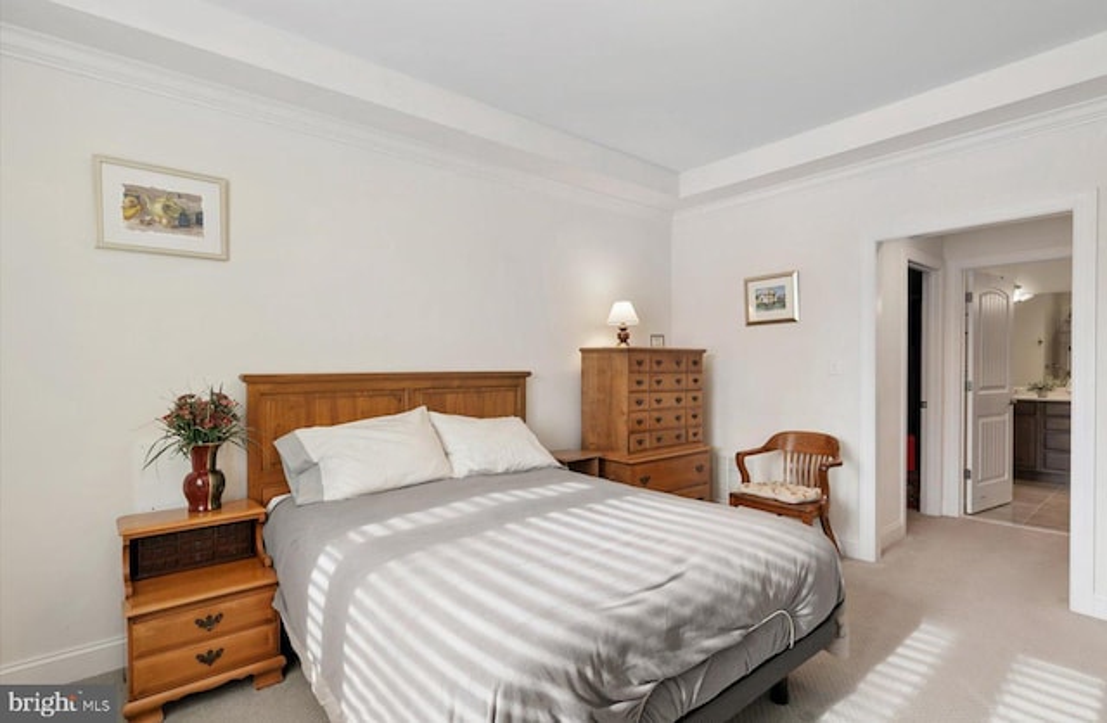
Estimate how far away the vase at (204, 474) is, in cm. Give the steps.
Edge pixels: (203, 444), (203, 513)
Real size ~ 28.7 cm
Size in the image = 513 - 444 = 69 px
Focal length ~ 570 px
Depth = focal length * real size / size in the image = 570 * 28.7 / 69 = 237.1 cm
